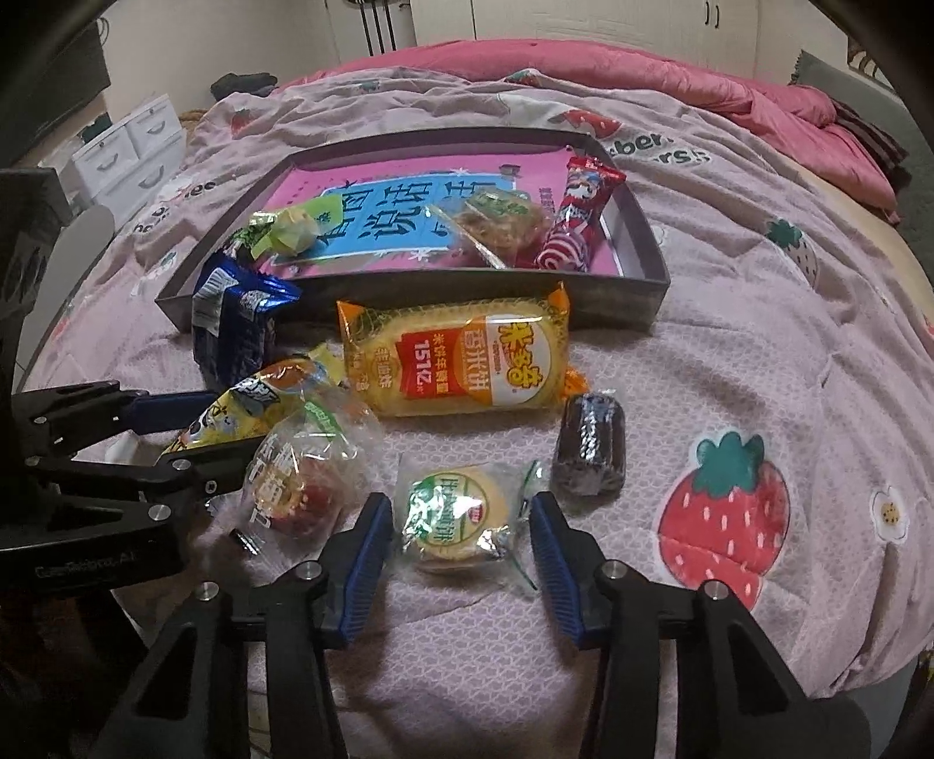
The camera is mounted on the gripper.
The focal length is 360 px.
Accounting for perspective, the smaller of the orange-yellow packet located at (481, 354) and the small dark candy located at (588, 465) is the small dark candy.
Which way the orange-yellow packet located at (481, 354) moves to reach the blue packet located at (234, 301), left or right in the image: left.
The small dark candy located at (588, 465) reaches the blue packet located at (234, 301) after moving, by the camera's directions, 14.2cm to the left, 6.6cm up and 1.9cm forward.
